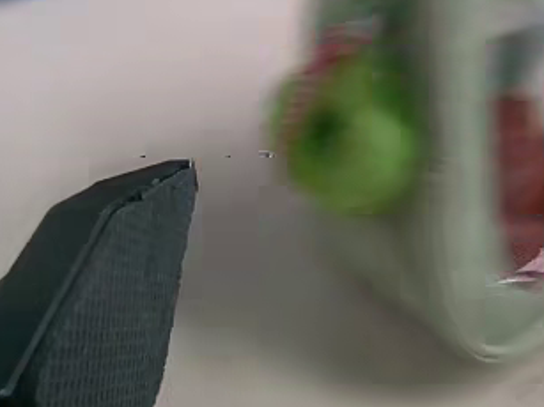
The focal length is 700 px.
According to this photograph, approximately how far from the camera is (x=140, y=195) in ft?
0.278

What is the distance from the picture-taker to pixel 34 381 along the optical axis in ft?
0.208

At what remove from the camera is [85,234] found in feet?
0.250

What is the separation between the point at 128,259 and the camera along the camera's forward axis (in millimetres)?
81

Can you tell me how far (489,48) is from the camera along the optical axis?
0.200 metres

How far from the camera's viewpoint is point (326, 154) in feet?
0.693

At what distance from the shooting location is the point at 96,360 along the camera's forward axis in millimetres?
74

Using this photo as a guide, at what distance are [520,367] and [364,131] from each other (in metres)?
0.120

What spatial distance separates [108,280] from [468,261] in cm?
15.5

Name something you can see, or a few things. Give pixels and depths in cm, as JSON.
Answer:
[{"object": "keychain", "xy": [357, 137], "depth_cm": 20.3}]

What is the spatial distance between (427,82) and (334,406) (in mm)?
116

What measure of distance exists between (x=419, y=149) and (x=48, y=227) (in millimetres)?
144

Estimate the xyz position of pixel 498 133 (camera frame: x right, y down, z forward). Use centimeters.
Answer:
(7.5, -2.3, 22.4)

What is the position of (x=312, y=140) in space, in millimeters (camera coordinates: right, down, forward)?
(13, -19, 214)

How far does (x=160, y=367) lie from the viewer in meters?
0.093
